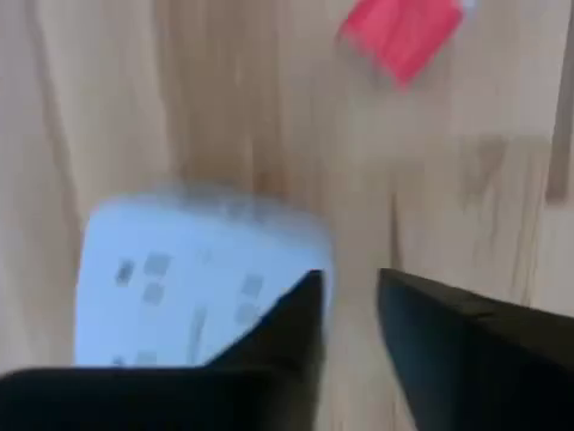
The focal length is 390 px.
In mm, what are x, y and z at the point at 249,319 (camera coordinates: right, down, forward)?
(-17, 46, 175)

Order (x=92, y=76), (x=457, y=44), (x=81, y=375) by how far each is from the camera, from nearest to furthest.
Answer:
(x=81, y=375), (x=457, y=44), (x=92, y=76)

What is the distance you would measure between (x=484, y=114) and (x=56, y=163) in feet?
0.65

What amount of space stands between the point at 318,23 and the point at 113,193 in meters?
0.12

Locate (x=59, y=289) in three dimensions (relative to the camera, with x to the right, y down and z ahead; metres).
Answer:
(-0.118, 0.038, 0.208)

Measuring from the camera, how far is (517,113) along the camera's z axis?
0.16m

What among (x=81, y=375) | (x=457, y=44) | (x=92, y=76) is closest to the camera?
(x=81, y=375)

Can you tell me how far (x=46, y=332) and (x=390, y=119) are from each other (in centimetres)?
20.9

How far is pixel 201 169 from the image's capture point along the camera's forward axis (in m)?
0.18

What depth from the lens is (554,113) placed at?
15.9cm

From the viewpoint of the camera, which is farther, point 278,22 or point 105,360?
point 105,360

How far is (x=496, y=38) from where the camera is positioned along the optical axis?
154 mm

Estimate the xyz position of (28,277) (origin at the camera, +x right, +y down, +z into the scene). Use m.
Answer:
(-0.133, 0.032, 0.207)

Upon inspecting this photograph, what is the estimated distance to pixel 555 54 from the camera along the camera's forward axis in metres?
0.15

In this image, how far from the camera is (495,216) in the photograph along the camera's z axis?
174 mm

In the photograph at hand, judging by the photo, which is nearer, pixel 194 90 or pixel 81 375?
pixel 81 375

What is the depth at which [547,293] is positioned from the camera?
18.1 cm

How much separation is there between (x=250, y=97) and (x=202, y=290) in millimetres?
88

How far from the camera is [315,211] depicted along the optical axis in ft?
0.60

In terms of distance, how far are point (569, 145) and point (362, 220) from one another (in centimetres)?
9.7

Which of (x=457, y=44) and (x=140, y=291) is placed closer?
(x=457, y=44)

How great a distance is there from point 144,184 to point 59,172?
0.136 feet

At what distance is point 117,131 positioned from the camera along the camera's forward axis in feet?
0.60
